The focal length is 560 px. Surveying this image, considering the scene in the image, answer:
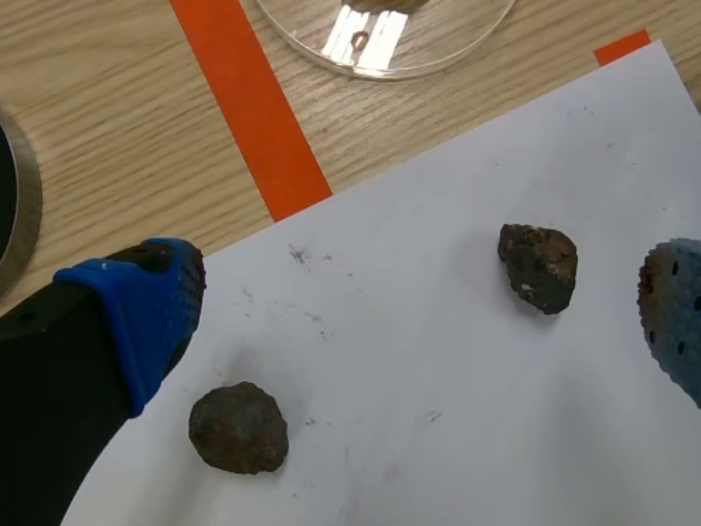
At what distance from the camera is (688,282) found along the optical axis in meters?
0.091

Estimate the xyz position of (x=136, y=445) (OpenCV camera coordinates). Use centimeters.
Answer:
(-6.4, 5.4, 16.8)

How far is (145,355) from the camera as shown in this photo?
0.095 metres

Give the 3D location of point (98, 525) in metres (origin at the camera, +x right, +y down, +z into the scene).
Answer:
(-0.074, 0.077, 0.166)

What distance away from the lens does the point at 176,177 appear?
17.4cm

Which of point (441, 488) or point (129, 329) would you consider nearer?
point (129, 329)

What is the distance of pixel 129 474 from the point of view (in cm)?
16.7

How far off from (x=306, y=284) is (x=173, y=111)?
6.9 cm

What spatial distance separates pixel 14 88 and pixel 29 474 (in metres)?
0.147

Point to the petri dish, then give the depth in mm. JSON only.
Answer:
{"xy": [483, 26], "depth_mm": 177}

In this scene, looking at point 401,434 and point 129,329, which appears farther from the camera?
point 401,434

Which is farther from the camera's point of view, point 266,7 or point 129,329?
point 266,7

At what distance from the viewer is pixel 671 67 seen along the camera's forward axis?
0.576 ft

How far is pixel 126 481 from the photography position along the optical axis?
0.167 meters

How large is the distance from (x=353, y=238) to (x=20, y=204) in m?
0.099

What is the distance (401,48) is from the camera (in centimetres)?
17.7

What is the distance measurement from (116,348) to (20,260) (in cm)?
10.3

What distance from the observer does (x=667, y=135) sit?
174 millimetres
